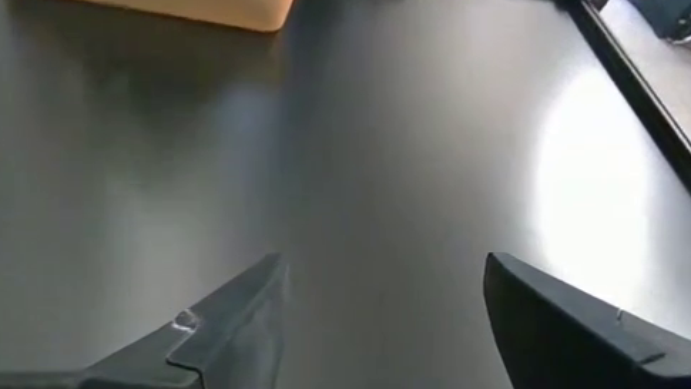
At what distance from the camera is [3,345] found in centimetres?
23.8

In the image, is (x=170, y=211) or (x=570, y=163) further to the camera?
(x=570, y=163)

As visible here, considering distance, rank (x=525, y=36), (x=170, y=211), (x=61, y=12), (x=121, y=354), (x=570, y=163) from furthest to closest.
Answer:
(x=525, y=36)
(x=570, y=163)
(x=61, y=12)
(x=170, y=211)
(x=121, y=354)

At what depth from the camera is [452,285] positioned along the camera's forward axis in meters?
0.337

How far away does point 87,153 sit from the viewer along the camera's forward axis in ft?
1.043

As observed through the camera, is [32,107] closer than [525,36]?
Yes

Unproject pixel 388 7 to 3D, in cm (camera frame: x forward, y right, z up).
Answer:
(54.1, 5.0, 21.8)

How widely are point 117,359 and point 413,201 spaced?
1.064ft

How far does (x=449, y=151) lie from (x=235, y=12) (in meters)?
0.235

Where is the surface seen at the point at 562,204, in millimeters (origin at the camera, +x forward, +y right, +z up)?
(424, 200, -9)

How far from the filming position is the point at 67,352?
0.802 ft

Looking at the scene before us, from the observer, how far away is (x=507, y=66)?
53.8 centimetres

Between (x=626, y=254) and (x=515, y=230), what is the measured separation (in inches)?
4.46

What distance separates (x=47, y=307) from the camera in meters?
0.255

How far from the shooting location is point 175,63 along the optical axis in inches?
15.40

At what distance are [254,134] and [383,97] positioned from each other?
137 mm

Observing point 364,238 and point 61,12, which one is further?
point 61,12

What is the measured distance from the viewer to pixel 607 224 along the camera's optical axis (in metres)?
0.425

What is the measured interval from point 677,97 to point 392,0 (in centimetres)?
256.4

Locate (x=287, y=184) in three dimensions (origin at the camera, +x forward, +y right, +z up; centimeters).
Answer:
(35.0, -4.3, 0.8)

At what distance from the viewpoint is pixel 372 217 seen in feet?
1.159

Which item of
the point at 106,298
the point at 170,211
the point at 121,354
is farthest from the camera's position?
the point at 170,211

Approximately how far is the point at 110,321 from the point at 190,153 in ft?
0.432
